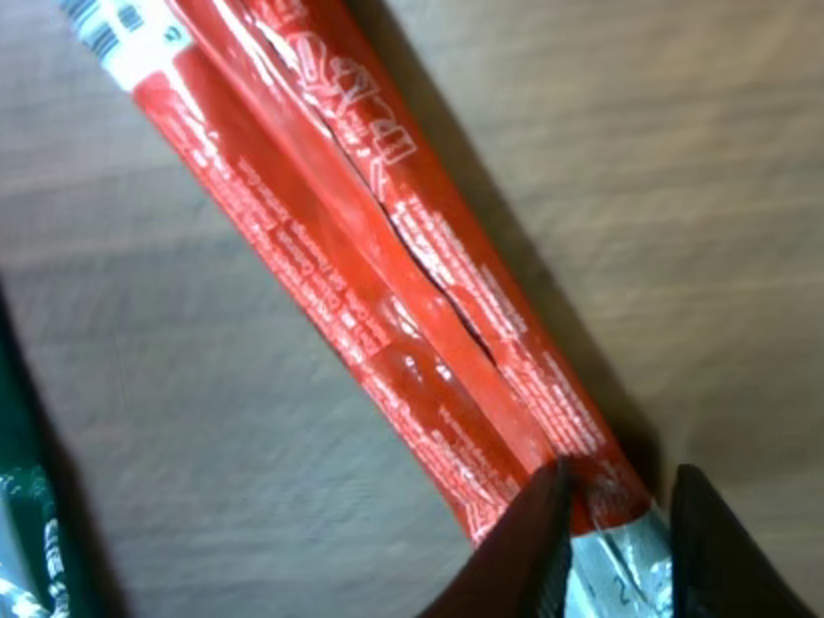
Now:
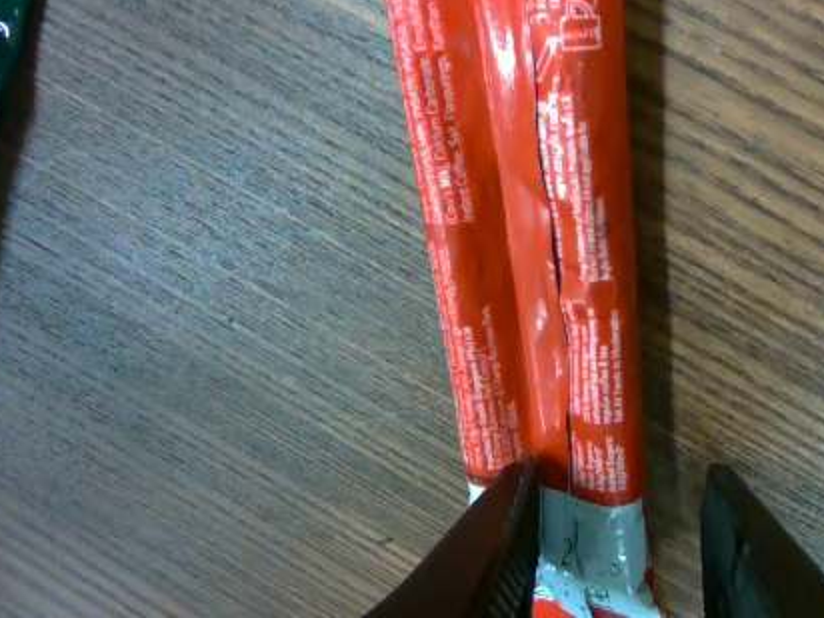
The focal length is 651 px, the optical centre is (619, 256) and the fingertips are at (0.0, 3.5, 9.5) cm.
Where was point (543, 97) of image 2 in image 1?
[391, 210]
